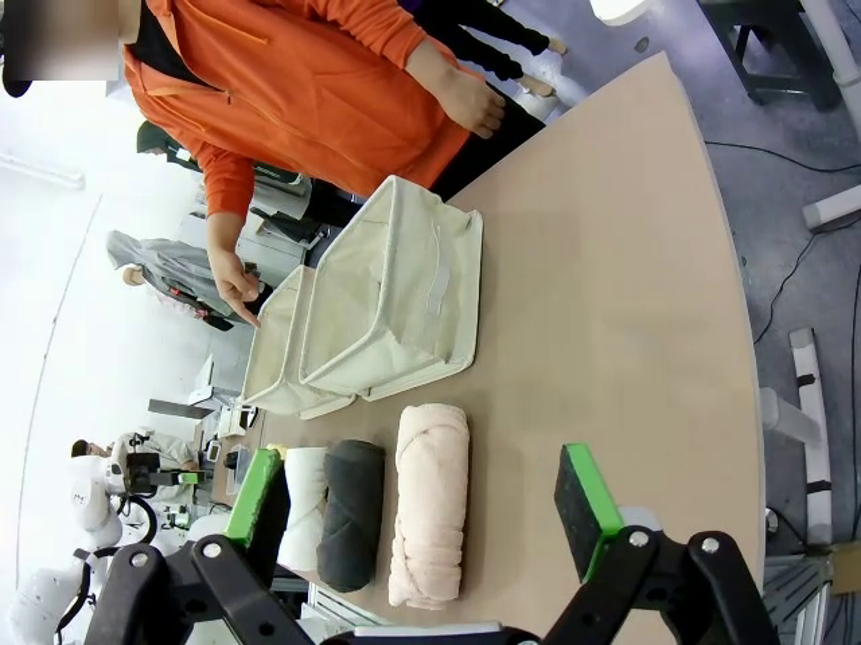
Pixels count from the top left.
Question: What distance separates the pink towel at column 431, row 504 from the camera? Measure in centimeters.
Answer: Approx. 46.7 cm.

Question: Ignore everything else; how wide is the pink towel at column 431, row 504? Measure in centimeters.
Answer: Approx. 7.2 cm.

